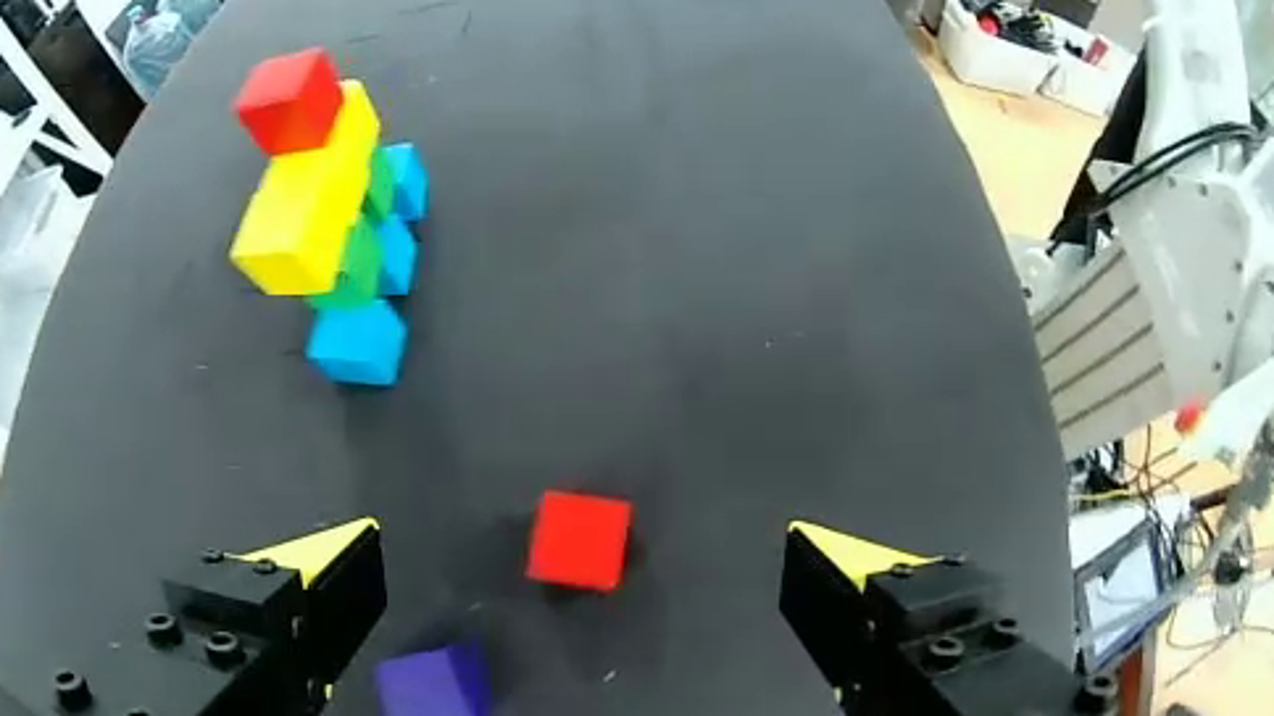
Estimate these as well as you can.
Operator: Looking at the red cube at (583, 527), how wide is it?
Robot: 3.2 centimeters
